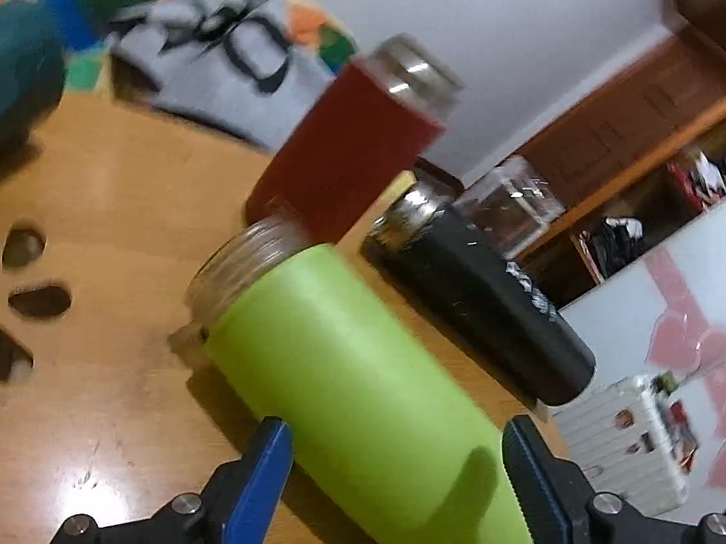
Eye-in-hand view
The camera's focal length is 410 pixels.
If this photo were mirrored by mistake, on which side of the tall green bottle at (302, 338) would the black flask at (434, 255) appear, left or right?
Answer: left
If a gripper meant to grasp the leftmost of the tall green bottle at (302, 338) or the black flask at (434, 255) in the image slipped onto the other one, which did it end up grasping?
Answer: the black flask
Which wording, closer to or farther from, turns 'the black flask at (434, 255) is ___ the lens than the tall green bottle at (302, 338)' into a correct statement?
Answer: farther from
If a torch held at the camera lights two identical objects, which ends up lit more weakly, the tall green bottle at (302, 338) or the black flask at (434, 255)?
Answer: the black flask
